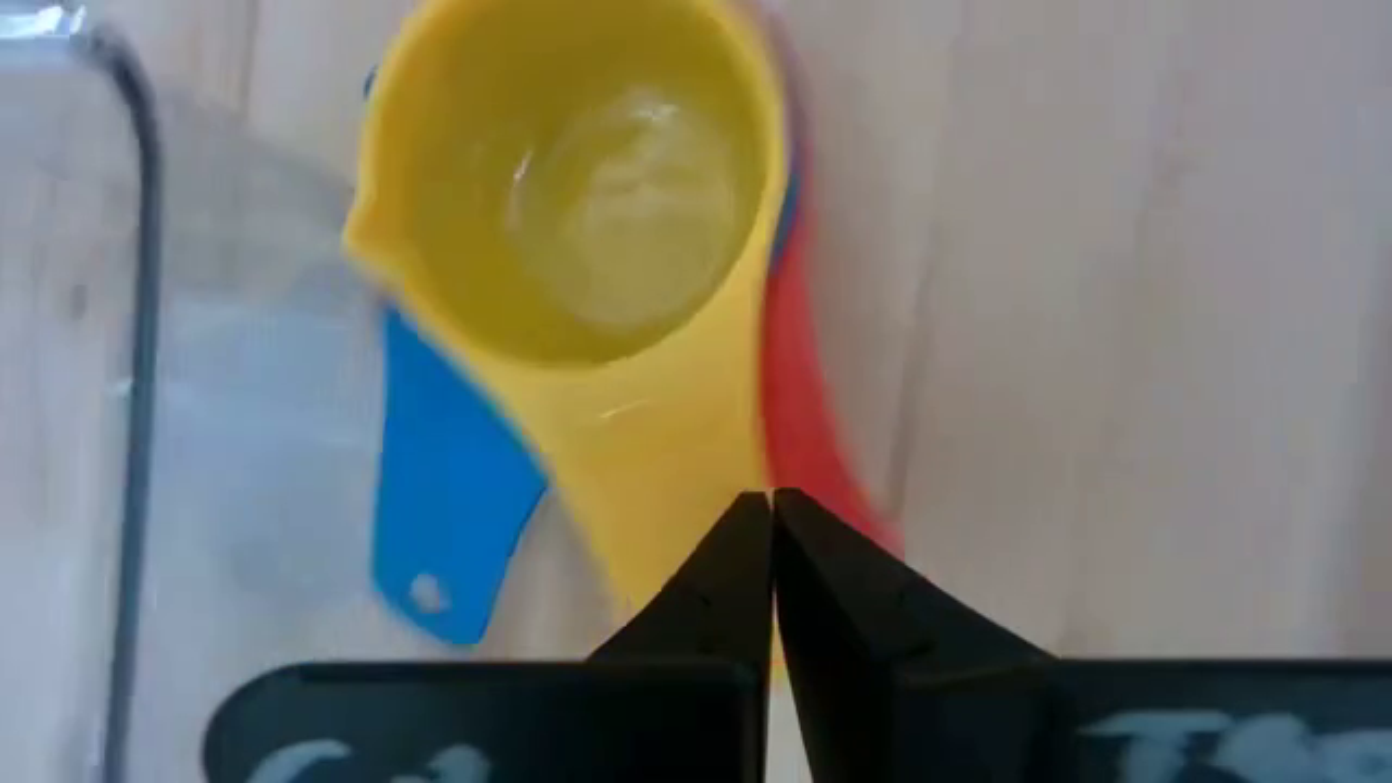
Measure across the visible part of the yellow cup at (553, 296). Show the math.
True size: about 7.4 cm
Edge pixels: (384, 285), (759, 310)
Apparent size = sqrt((759 - 384)^2 + (310 - 285)^2) = 376 px
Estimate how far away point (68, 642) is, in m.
0.235
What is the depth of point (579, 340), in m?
0.167
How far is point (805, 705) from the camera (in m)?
0.085
